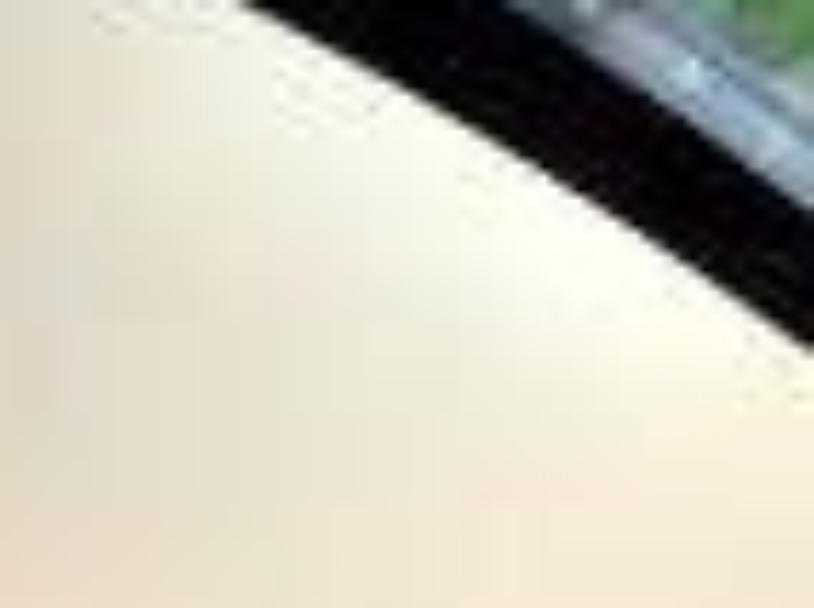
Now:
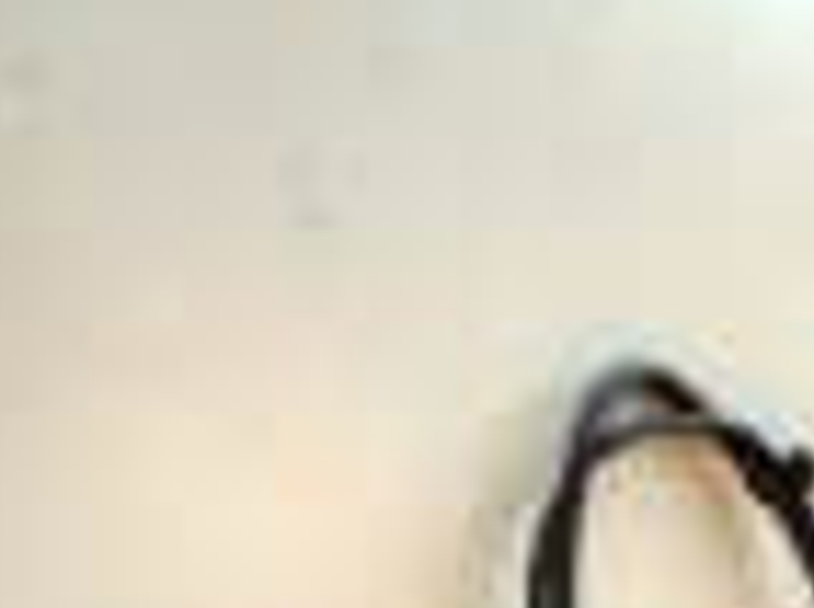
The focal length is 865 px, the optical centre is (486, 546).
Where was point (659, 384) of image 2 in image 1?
out of view
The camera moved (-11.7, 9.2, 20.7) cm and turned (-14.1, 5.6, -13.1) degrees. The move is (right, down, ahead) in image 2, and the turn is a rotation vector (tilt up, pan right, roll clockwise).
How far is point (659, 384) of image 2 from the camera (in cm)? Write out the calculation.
Same point in image 1: out of view, so can't triangulate
Estimated depth ≈ 15.4 cm
